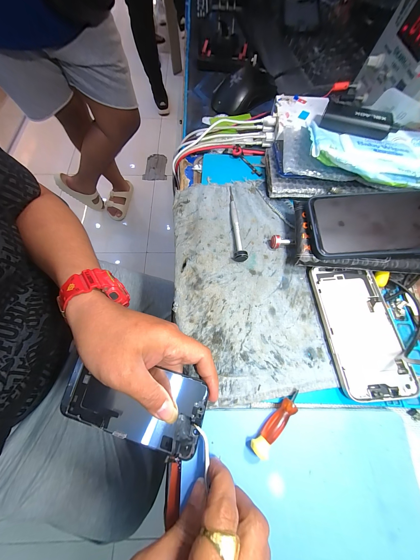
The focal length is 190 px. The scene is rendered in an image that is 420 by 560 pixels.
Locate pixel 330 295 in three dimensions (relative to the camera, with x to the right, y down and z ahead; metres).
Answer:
(0.140, 0.018, 0.224)

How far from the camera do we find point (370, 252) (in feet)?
0.703

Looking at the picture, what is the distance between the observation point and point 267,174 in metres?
0.293

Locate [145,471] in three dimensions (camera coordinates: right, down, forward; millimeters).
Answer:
(-128, 385, 386)

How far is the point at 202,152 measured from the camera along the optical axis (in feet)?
1.062

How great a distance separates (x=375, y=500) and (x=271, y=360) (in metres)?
0.134

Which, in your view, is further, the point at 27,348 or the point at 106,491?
the point at 106,491

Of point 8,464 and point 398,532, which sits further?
point 8,464

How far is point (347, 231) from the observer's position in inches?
8.73

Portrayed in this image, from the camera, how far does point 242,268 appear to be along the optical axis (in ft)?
0.808

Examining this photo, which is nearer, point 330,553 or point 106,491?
point 330,553

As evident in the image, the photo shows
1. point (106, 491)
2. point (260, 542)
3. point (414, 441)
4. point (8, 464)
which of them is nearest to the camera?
point (260, 542)

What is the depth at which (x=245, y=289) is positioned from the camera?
0.236m

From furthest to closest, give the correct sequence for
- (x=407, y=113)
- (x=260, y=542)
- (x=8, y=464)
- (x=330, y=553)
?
(x=8, y=464)
(x=407, y=113)
(x=330, y=553)
(x=260, y=542)

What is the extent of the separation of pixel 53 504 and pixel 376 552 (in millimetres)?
460

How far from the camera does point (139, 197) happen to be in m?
1.434

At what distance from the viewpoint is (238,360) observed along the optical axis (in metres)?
0.201

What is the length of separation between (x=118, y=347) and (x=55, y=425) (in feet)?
1.198

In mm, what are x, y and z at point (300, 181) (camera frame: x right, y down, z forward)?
(129, -140, 276)

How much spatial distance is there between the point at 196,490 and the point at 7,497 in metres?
0.391

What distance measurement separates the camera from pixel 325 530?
16.0 cm

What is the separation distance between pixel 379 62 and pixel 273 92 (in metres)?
0.161

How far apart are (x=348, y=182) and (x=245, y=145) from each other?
0.564 ft
